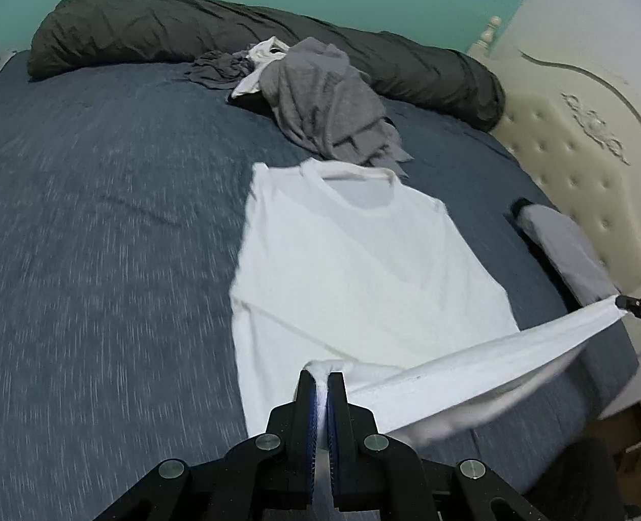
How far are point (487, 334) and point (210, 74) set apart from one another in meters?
0.845

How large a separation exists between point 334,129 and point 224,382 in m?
0.498

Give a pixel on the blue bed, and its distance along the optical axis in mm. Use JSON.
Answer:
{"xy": [64, 265], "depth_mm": 270}

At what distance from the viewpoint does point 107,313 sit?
26.3 cm

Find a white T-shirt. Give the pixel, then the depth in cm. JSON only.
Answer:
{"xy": [359, 275], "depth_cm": 40.8}

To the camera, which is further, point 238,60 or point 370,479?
point 238,60

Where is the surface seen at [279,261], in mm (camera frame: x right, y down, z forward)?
(-50, 1, 378)

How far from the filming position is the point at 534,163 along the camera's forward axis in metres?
0.975

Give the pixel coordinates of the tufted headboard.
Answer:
(598,154)

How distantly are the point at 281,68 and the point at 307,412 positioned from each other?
664mm

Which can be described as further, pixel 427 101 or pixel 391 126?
pixel 427 101

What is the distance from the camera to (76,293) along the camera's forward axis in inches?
10.18

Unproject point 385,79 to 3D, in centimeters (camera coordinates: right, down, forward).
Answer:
(22.6, -64.7, 94.8)

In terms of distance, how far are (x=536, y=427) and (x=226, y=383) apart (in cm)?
46.1

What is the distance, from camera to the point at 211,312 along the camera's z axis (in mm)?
312

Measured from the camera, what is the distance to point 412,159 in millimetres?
730

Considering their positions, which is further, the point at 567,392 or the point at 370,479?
the point at 567,392

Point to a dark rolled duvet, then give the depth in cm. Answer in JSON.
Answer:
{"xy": [242, 37], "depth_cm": 69.8}

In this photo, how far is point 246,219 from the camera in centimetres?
40.4

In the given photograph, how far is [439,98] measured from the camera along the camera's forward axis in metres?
1.039

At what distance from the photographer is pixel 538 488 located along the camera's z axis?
277 mm
